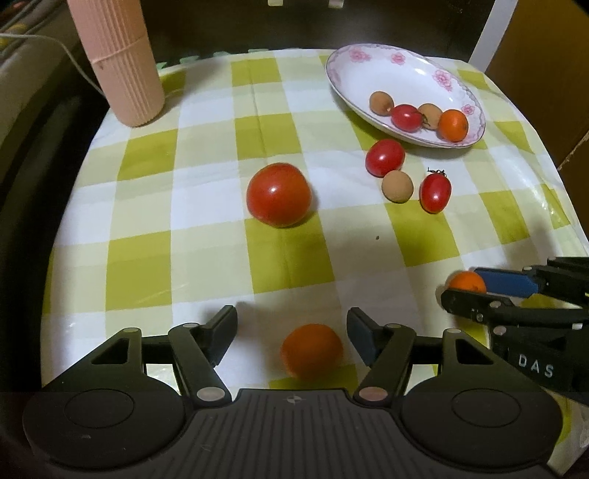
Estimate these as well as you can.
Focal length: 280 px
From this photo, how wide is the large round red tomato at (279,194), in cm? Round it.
Around 4 centimetres, I'd say.
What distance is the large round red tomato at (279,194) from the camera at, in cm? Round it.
The depth is 17 centimetres.
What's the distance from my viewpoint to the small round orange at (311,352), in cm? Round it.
Roughly 15 centimetres from the viewpoint.
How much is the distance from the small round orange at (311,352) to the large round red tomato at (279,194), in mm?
The distance is about 96 millimetres.
